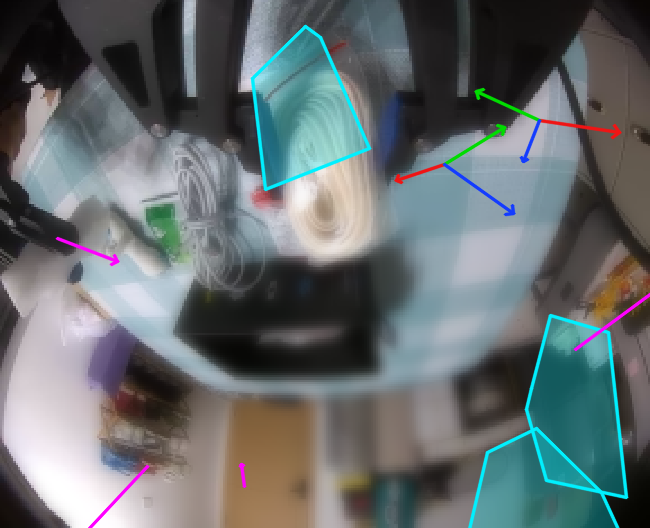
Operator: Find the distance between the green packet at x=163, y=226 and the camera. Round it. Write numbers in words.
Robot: Eighteen centimetres.
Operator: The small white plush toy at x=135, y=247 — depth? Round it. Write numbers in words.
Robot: Nineteen centimetres.
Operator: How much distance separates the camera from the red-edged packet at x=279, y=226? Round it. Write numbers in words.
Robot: Seventeen centimetres.
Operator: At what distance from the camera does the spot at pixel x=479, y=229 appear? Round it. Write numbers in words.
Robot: Nineteen centimetres.
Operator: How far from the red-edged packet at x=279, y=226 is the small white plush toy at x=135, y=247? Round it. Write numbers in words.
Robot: Sixteen centimetres.
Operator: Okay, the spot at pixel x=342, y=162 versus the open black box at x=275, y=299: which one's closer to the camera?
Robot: The spot at pixel x=342, y=162.
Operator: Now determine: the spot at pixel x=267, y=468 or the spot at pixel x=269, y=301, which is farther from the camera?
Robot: The spot at pixel x=267, y=468.
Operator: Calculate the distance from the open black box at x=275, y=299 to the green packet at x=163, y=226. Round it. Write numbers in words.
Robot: Twelve centimetres.
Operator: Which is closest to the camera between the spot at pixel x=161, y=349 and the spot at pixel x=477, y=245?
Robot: The spot at pixel x=477, y=245.
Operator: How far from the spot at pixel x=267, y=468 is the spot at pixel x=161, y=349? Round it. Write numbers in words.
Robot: Two hundred twenty-one centimetres.
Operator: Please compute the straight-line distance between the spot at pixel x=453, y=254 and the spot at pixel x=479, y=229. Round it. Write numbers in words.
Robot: Four centimetres.
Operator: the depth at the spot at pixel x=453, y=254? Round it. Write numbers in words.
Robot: Twenty-two centimetres.
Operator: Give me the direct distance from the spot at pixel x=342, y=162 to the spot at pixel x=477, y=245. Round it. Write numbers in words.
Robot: Eighteen centimetres.
